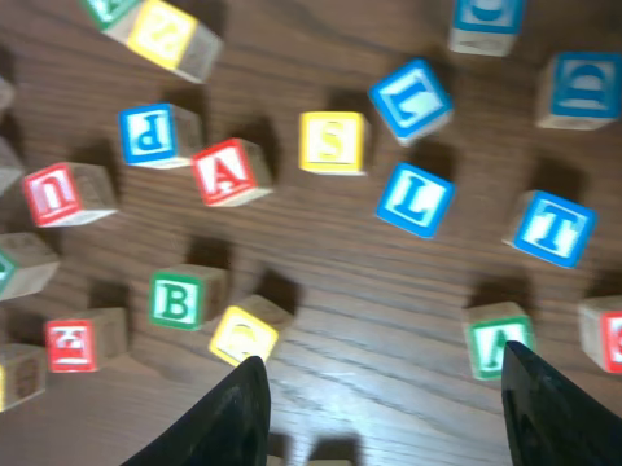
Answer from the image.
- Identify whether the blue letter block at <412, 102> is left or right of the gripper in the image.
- Hmm, right.
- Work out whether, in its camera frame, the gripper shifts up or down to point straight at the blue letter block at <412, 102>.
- I'd say up.
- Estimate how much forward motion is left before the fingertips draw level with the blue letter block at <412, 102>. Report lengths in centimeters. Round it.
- 14 cm along the approach axis.
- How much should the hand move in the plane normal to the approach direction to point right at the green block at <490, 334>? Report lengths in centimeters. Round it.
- You'd move 6 cm to the right and 6 cm down.
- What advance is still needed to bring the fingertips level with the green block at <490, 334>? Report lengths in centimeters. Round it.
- Estimated 10 cm.
